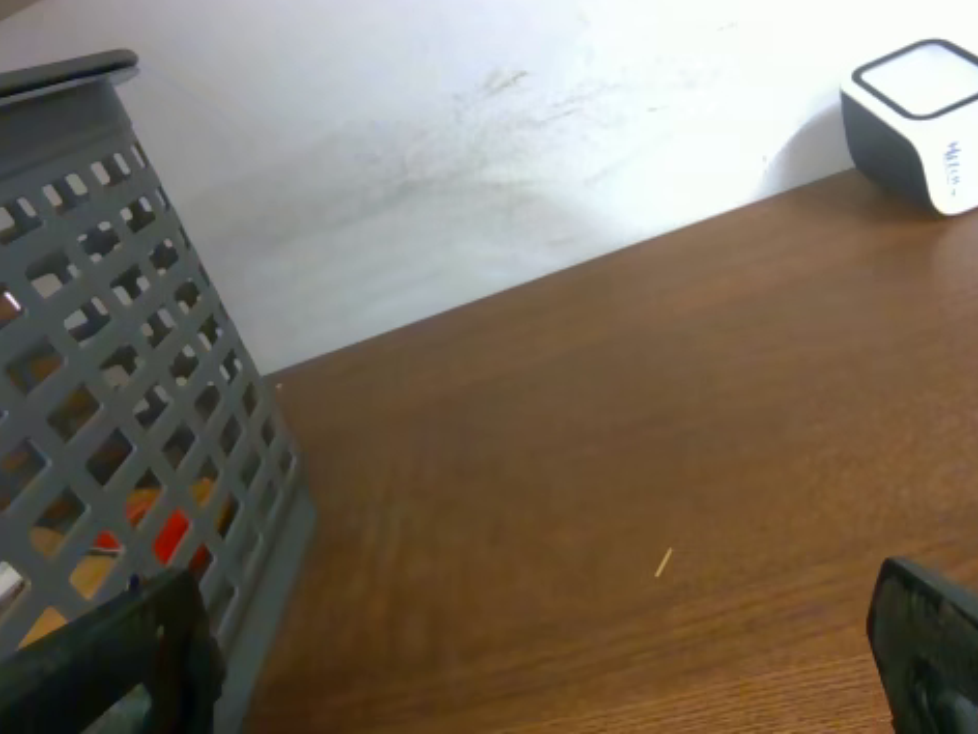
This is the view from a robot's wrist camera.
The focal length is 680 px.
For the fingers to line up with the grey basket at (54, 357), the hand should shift 19.0cm to the left.
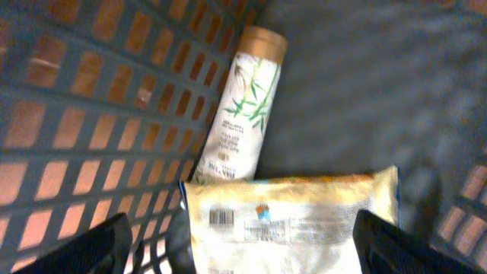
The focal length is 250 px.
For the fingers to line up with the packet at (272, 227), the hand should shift 2.9cm to the right.
